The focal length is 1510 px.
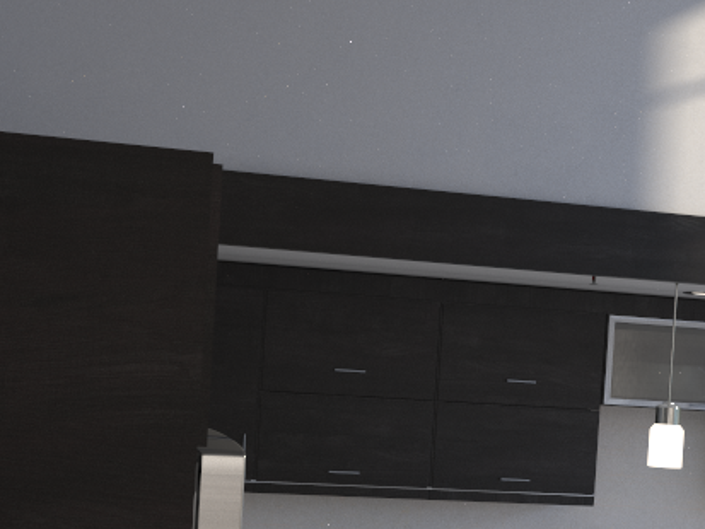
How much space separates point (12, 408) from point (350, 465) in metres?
4.10

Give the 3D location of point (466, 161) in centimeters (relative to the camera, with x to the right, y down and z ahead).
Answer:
(32, -28, 421)

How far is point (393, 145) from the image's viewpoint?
4.18 metres

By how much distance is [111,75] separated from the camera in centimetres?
406

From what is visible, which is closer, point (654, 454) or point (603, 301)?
point (654, 454)

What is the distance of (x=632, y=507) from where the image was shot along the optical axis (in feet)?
21.8

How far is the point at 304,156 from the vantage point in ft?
13.6

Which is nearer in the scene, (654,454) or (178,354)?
(178,354)

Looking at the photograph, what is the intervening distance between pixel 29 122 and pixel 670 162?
5.73 ft

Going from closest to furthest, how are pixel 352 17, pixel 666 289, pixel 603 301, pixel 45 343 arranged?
pixel 45 343 → pixel 352 17 → pixel 666 289 → pixel 603 301

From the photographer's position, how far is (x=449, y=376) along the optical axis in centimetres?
621

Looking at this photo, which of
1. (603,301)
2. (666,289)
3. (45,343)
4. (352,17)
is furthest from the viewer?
(603,301)

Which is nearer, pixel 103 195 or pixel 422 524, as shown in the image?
pixel 103 195

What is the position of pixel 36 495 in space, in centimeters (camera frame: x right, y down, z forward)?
(-43, 32, 210)

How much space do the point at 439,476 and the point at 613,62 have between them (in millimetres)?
2399

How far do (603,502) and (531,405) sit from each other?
708 millimetres

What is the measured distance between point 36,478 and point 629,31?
270cm

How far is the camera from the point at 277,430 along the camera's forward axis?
608 cm

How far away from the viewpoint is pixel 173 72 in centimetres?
409

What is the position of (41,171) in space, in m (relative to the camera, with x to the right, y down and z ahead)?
(-0.42, -0.12, 2.12)

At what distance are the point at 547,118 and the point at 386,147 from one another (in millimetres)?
465

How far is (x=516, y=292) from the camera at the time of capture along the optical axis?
20.6 feet

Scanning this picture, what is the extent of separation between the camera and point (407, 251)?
414cm
